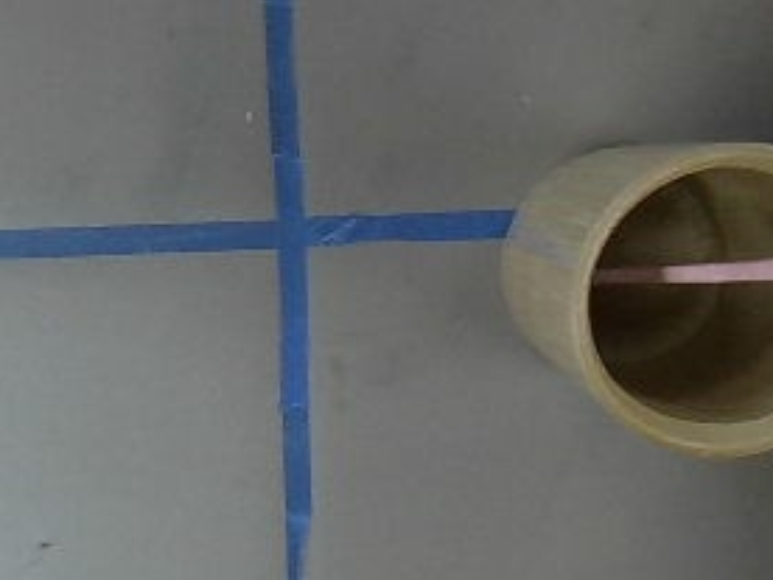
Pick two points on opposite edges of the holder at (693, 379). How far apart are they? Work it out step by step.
True span ≈ 8.1 cm
Edge pixels: (693, 144), (693, 452)
Span in pixels = 452 - 144 = 308 px
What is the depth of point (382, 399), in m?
0.470
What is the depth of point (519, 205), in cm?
45.8
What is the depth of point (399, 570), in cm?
48.4
